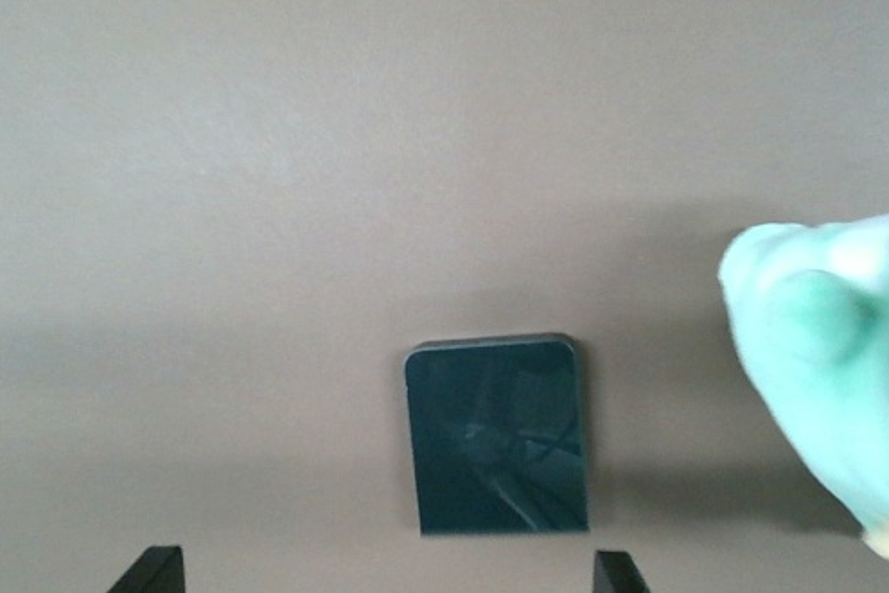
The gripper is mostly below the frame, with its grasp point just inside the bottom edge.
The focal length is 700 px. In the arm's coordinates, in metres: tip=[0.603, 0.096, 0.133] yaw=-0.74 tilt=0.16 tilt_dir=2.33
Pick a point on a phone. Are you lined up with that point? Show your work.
Phone: at (498, 437)
Spot straight below the gripper: (462, 423)
Gap right in the image ≈ 0.015 m
Gap up in the image ≈ -0.006 m
Image right, in the arm's axes = (cos(yaw), sin(yaw)) = (cos(-0.74), sin(-0.74)) = (0.738, -0.674)
Image up, in the arm's axes = (-sin(yaw), cos(yaw)) = (0.674, 0.738)
Move = gap right · image right + gap up · image up = 0.015 · (0.738, -0.674) + (-0.006) · (0.674, 0.738) = (0.007, -0.015) m
Target = tip + move = (0.603, 0.096) + (0.007, -0.015) = (0.610, 0.081) m
Length of the move = √(0.007² + (-0.015)²) = 0.017 m
Lined up (within 0.02 m)? 0.017 < 0.02, so yes
